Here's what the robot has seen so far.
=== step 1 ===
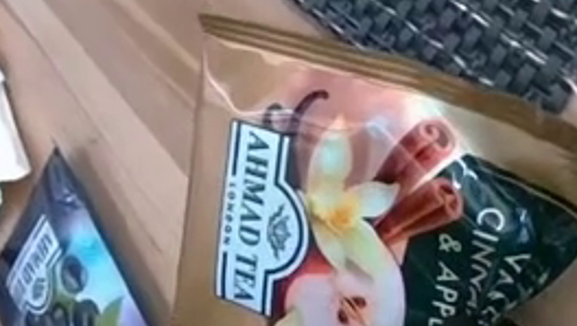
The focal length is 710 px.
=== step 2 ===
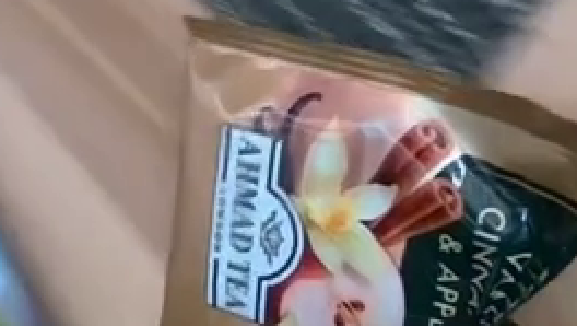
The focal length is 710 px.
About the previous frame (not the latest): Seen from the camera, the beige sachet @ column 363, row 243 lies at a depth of 12 cm.
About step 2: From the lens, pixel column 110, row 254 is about 14 cm away.
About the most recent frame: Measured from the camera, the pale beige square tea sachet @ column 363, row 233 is 11 cm away.
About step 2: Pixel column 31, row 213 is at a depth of 15 cm.
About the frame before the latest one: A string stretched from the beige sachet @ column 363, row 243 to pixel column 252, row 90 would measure 4 cm.
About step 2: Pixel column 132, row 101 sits 14 cm from the camera.
